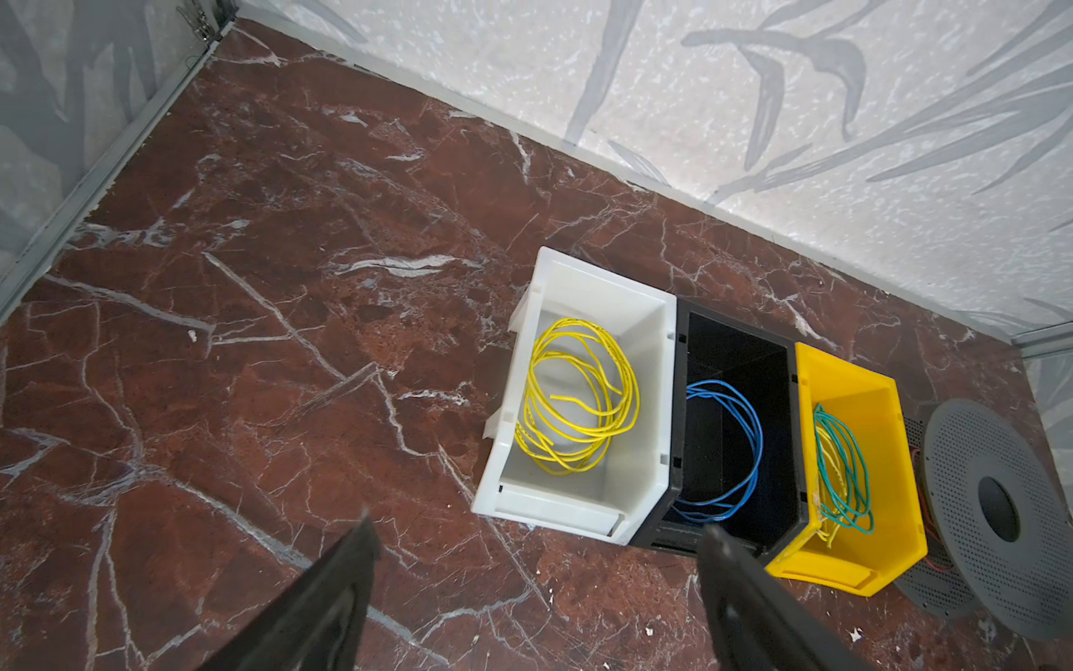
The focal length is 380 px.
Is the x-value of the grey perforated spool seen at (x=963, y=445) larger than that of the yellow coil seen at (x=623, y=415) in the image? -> Yes.
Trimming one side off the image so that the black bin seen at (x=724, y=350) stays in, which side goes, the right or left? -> Left.
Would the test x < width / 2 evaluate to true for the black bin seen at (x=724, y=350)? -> No.
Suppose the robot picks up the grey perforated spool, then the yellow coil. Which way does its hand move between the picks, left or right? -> Left.
